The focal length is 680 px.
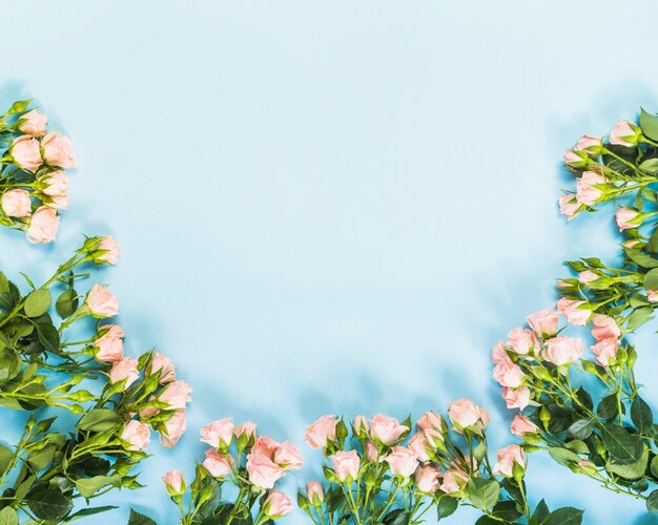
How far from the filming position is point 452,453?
3.44 ft

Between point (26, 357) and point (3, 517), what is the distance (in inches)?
9.0

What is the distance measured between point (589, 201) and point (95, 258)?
0.74 m

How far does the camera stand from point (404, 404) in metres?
1.08

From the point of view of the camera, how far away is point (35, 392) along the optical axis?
0.96 metres

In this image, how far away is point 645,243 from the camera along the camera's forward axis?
1.05 metres

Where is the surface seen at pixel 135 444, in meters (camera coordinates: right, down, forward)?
(-0.27, 0.26, 0.96)

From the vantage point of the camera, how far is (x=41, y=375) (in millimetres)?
1019

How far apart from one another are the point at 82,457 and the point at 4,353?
19cm

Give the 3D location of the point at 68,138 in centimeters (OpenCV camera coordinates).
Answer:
(-41, -20, 108)

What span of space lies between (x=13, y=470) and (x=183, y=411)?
292 millimetres

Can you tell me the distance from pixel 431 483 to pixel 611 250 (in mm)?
462

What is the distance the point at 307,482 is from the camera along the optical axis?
1.06 metres

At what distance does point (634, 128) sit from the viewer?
102 cm

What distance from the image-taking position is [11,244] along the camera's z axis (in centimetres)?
108

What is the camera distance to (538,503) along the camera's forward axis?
1047 millimetres

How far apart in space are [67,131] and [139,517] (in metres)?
0.60

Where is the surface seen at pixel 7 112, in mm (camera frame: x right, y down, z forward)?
(-485, -226, 1032)
